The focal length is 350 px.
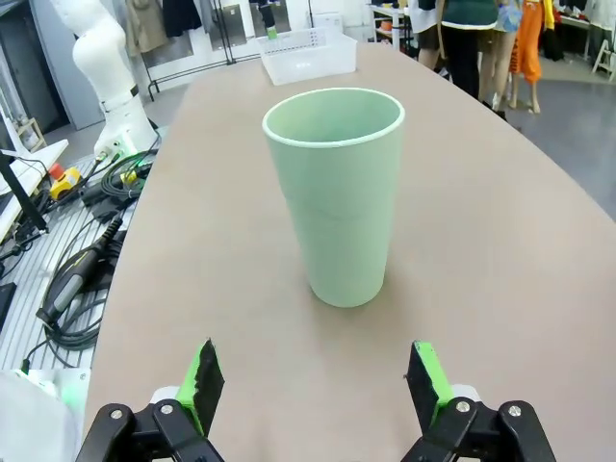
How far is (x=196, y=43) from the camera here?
3379 millimetres

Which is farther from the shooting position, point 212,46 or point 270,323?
point 212,46

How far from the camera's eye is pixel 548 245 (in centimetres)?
30.5

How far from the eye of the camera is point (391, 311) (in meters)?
0.28

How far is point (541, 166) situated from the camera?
40.2 centimetres

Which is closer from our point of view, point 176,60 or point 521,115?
point 521,115

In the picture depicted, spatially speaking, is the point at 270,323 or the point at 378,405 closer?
the point at 378,405

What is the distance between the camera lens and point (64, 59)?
2.69 metres

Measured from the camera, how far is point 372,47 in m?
0.90

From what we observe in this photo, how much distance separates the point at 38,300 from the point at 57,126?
16.272ft

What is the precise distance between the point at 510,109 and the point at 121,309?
9.656 ft

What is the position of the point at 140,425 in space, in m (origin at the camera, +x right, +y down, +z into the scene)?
(-0.053, 0.057, 0.089)

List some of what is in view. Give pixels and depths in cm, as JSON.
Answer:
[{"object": "pale mint green cup", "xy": [336, 193], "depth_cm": 19.5}]

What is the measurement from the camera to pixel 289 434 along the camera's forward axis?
0.22 meters

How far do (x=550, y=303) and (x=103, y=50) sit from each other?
36.76 inches

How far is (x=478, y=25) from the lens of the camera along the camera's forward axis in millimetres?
1414

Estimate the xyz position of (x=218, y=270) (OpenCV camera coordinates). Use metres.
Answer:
(-0.092, 0.027, 0.341)

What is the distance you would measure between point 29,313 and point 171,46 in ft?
12.58
